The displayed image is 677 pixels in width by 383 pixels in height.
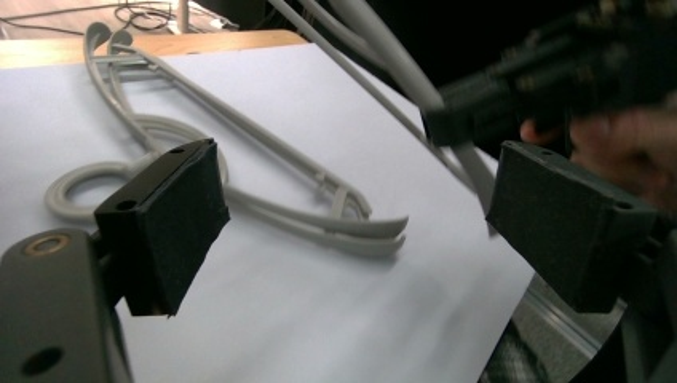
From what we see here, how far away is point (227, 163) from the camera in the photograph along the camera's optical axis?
1.126 feet

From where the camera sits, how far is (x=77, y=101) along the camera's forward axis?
1.110ft

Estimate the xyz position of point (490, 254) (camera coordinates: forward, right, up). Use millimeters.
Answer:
(372, 164, -68)

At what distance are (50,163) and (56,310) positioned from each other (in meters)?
0.302

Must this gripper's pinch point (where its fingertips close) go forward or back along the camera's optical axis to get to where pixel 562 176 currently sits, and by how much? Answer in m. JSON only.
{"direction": "back", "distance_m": 0.029}

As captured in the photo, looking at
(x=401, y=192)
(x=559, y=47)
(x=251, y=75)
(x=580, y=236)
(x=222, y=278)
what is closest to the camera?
(x=580, y=236)

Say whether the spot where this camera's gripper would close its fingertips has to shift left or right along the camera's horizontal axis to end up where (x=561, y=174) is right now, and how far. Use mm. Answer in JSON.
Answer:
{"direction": "right", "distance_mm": 46}

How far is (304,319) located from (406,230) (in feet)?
0.493

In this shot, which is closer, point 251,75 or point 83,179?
point 83,179

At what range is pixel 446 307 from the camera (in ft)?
0.996

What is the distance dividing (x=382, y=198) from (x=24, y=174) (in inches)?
12.28

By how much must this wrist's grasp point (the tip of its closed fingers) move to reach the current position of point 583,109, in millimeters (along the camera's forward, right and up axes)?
(47, 105, 32)

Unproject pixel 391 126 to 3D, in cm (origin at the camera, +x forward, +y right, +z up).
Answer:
(50.1, 7.7, 9.4)

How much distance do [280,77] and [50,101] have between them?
0.888 feet

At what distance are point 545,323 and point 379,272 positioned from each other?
3.791 ft

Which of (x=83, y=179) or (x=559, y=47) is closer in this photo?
(x=559, y=47)

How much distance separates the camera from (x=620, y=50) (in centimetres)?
15.0

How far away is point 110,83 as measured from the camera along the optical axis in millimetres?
370

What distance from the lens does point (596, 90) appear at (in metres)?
0.149

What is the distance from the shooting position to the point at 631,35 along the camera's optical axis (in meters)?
0.154

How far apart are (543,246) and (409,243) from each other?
26.3 cm

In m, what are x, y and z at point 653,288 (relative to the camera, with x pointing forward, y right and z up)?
(0.064, 0.059, -0.018)

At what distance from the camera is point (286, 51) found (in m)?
0.572

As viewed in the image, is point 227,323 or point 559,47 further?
point 227,323

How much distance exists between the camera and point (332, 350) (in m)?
0.244

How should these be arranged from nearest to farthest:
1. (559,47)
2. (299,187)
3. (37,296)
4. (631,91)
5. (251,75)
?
(37,296)
(631,91)
(559,47)
(299,187)
(251,75)

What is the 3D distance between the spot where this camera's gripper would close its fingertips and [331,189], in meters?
0.236
